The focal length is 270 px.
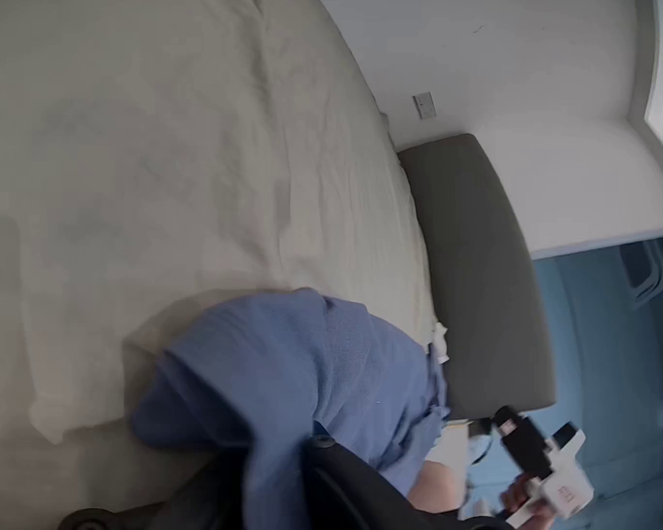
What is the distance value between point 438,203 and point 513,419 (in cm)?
122.5

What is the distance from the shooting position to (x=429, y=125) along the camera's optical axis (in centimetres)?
146.1

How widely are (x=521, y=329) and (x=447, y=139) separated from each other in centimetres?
113.1

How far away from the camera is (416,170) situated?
148.5cm

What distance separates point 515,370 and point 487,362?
0.423 feet

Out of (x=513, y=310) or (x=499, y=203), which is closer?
(x=513, y=310)

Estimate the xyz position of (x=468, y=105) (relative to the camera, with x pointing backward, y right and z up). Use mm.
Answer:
(-1297, 787, 913)

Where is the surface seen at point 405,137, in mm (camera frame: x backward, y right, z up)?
(-1554, 463, 778)

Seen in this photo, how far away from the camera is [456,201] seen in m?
1.310

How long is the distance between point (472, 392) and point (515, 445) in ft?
2.642

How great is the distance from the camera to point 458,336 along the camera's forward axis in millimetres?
1060

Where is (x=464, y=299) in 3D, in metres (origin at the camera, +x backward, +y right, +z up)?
(-1.107, 0.579, -0.132)

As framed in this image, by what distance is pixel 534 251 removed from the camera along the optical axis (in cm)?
111.6

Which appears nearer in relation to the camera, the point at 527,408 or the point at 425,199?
the point at 527,408

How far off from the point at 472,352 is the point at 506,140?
4.208ft

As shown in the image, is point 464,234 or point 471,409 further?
point 464,234

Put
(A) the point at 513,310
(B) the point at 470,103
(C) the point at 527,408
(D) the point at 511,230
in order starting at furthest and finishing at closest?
(B) the point at 470,103 > (D) the point at 511,230 > (A) the point at 513,310 > (C) the point at 527,408

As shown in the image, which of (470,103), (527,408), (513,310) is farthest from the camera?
(470,103)

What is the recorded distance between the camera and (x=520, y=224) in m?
1.190

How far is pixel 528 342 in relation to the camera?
3.033 ft

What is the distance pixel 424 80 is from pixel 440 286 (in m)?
1.047

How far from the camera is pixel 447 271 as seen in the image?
1187 millimetres

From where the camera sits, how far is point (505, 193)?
125.5 cm
